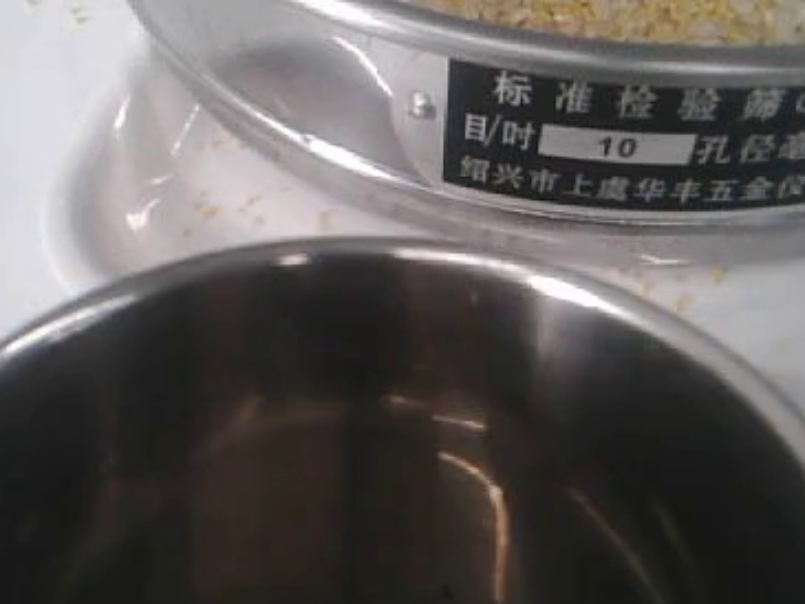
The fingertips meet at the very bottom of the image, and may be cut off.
Question: Can you see if the dark label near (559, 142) is left of the fingertips?
Answer: no

Question: If the hand keeps moving straight where it points, how far until the fingertips are level with the dark label?
Answer: Along where the gripper points, the separation between its tips and the dark label is 4.7 cm.

Question: Tell me whether the hand should shift up or down, as the wrist camera sees it, to point at the dark label.
Answer: Seen from the hand camera, aiming at the dark label calls for a shift up.

